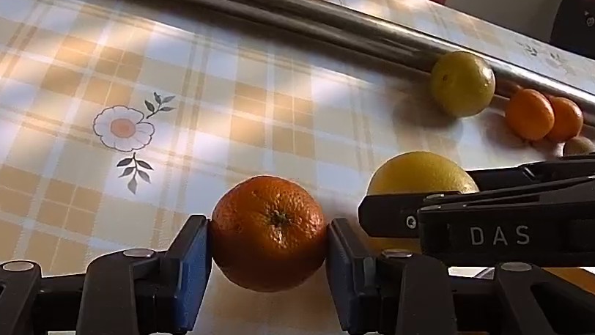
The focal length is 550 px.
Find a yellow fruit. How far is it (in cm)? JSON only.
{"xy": [460, 78], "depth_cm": 35.8}
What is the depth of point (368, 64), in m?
0.394
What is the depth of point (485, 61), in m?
0.404
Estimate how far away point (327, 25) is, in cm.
38.2
